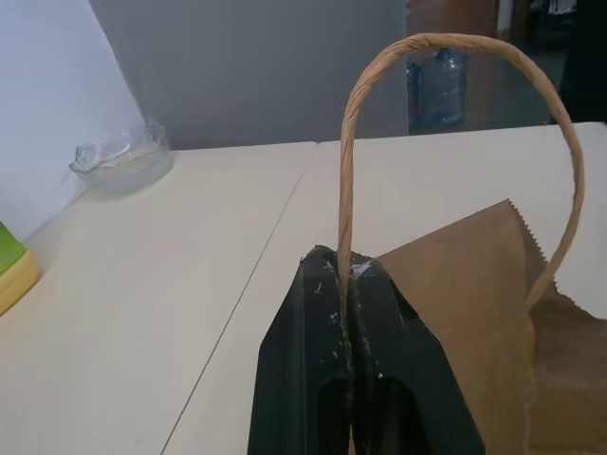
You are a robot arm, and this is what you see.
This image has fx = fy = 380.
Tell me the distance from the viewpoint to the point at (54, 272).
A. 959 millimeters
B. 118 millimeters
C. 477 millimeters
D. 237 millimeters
C. 477 millimeters
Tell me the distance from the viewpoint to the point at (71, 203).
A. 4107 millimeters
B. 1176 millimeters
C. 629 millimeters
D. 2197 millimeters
C. 629 millimeters
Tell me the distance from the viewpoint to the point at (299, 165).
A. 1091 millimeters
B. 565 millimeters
B. 565 millimeters
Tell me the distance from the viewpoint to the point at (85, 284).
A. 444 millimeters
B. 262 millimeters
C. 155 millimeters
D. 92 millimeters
A. 444 millimeters
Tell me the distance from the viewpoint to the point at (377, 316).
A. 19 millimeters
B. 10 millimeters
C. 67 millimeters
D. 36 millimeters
C. 67 millimeters
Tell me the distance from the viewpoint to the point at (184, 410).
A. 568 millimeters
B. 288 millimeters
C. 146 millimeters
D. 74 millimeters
B. 288 millimeters
